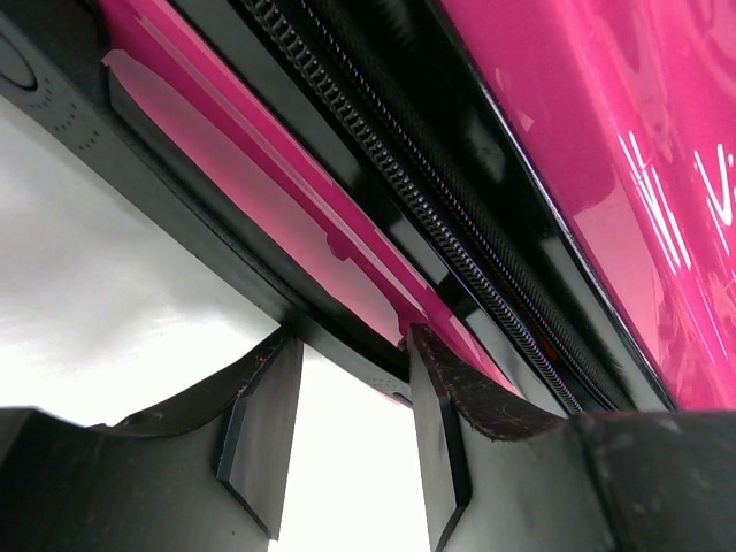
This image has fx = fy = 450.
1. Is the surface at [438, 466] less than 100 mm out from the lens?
Yes.
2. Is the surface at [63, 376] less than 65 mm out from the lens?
No.
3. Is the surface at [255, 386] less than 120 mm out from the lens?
Yes.
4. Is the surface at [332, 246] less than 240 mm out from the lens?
Yes.
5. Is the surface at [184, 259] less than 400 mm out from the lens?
Yes.
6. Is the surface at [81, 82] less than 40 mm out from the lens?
No.
